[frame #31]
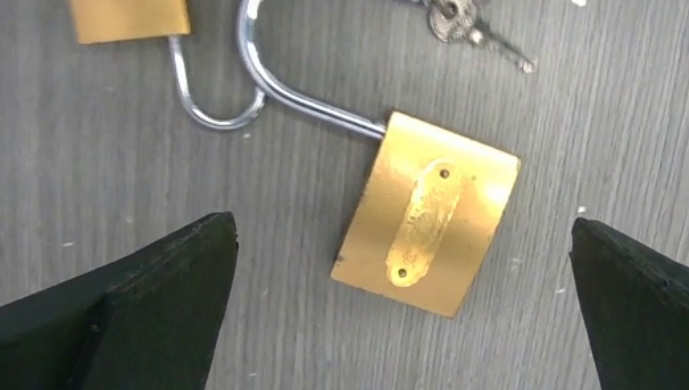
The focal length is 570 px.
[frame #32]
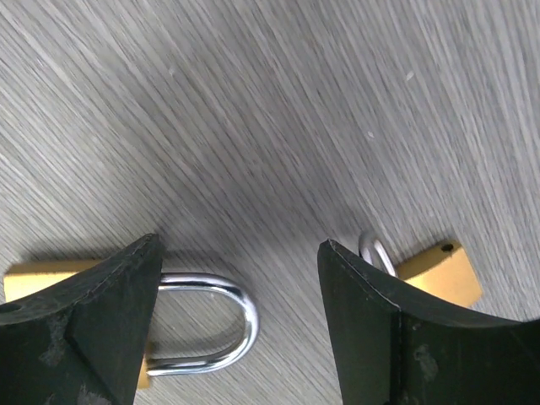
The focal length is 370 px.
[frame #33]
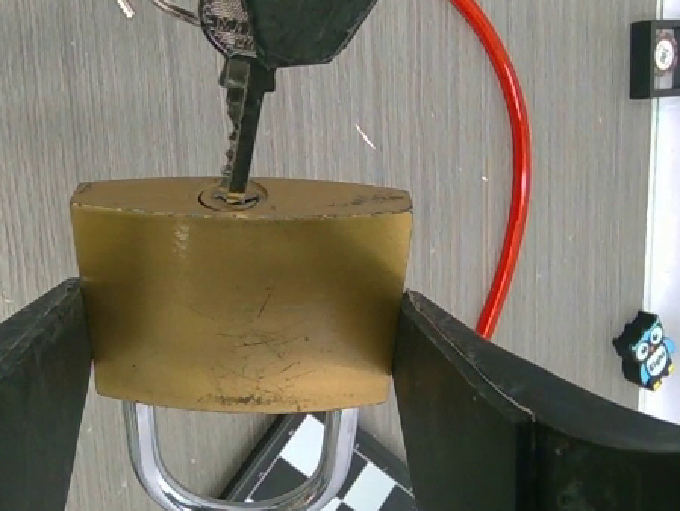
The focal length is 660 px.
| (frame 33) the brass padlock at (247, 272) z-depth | 5.0 inches |
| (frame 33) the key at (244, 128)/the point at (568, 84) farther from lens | the point at (568, 84) |
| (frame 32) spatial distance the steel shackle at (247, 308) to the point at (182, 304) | 1.2 inches |
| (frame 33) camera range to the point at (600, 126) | 24.5 inches |
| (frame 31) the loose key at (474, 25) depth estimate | 7.9 inches |
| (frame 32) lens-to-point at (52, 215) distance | 5.4 inches |
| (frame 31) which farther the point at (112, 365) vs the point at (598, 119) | the point at (598, 119) |
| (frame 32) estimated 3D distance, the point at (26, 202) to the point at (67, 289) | 2.7 inches |
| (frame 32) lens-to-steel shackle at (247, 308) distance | 6.6 inches |
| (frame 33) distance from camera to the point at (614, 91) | 24.6 inches |
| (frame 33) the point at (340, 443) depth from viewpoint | 6.6 inches |
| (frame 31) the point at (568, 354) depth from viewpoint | 9.2 inches |
